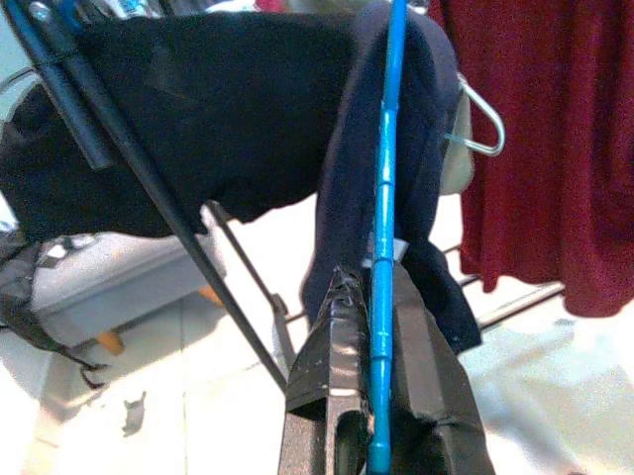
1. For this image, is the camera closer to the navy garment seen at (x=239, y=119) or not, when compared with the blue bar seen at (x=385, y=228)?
no
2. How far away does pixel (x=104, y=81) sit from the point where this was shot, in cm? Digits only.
31.4
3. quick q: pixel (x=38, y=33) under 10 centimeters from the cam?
no
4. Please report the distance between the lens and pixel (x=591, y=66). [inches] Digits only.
17.7
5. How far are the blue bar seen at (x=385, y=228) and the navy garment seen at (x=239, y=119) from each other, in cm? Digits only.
28.6
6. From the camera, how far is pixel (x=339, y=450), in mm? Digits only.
60
